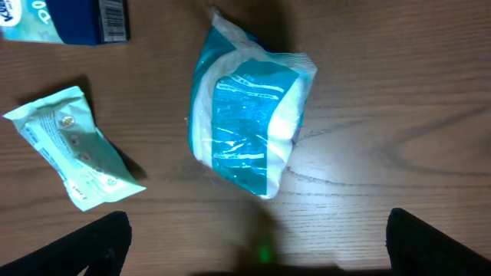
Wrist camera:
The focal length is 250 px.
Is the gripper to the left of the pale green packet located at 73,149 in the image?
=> no
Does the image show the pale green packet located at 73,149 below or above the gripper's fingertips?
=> above
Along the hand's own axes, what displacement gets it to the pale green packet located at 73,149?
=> 16.5 centimeters left / 4.1 centimeters down / 13.6 centimeters forward
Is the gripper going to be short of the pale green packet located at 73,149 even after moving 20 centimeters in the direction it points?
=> no
